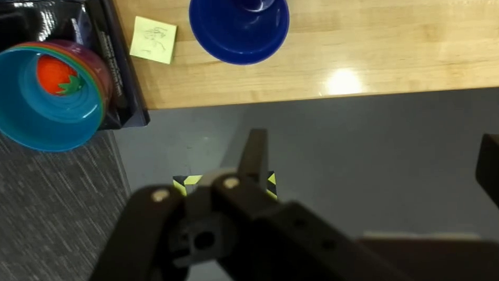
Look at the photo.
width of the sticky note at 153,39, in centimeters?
About 5 centimeters
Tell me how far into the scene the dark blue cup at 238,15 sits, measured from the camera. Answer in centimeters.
About 46 centimeters
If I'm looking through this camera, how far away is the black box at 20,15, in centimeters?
About 43 centimeters
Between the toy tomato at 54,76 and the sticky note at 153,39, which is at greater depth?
The sticky note
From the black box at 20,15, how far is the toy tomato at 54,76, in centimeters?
About 10 centimeters
